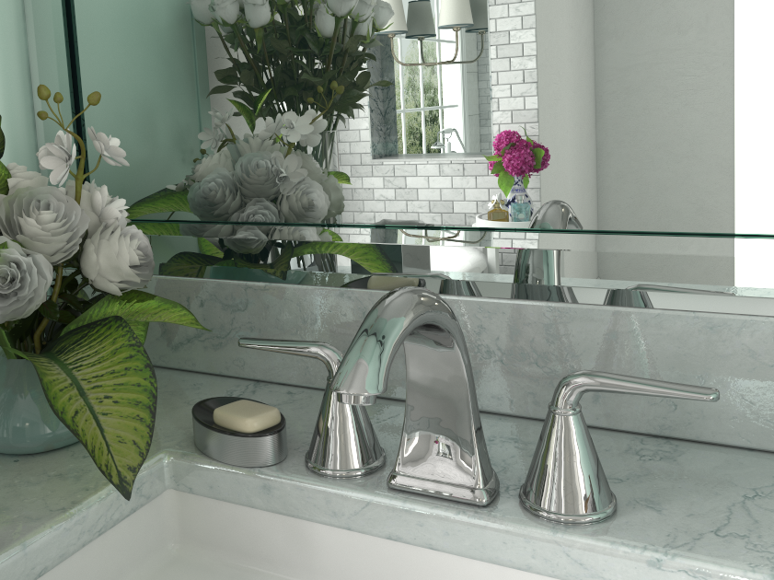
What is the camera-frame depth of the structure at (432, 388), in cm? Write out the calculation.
Edge pixels: (407, 287), (456, 501)
Real span across the line of sight ≈ 18.5 cm
Span in the image = sqrt((456 - 407)^2 + (501 - 287)^2) = 220 px
Focal length ≈ 820 px
Distance from the camera = focal length * real span / span in the image = 820 * 18.5 / 220 = 69.0 cm
